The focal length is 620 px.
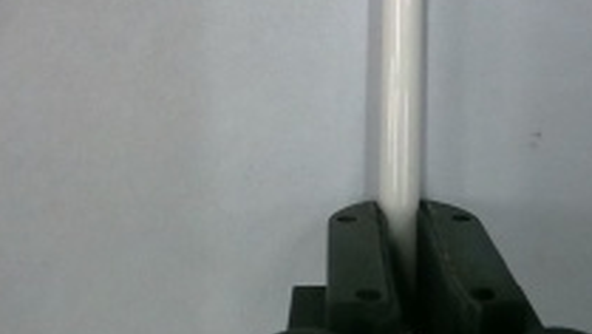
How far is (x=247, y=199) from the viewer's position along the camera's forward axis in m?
0.108

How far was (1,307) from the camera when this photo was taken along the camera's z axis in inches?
4.55

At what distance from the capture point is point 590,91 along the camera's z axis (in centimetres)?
9.9

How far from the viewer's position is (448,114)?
10.3 centimetres

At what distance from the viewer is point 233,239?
0.109 m

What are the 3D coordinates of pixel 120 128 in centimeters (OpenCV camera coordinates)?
(-3.0, -0.6, 11.0)

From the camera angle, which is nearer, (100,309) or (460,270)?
(460,270)

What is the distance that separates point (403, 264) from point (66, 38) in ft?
0.224

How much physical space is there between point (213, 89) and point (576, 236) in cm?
6.7

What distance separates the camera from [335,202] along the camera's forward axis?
106 mm

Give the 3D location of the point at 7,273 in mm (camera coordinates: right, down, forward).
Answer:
(-52, 19, 115)

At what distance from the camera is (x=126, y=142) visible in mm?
110

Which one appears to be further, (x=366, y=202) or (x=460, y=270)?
(x=366, y=202)

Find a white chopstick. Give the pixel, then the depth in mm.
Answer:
(400, 41), 102 mm

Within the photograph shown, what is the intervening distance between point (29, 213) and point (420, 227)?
70mm

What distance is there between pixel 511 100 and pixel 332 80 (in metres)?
0.030

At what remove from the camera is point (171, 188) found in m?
0.110
